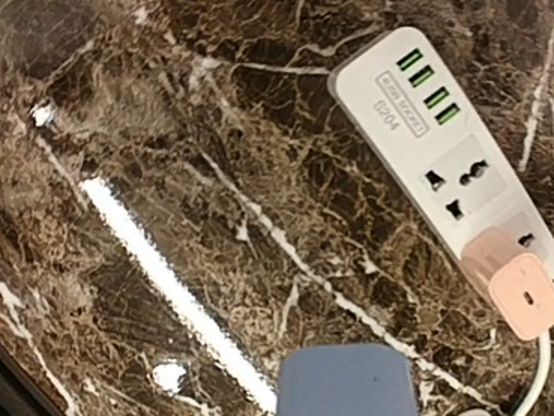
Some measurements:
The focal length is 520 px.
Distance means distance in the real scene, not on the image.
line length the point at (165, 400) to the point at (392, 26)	25.3 centimeters
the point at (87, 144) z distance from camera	26.1 centimeters
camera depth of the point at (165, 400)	30.1 centimeters
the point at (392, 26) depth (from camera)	24.7 centimeters
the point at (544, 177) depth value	26.8 centimeters
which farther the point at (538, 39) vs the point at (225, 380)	the point at (225, 380)
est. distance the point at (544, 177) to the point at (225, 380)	22.2 centimeters
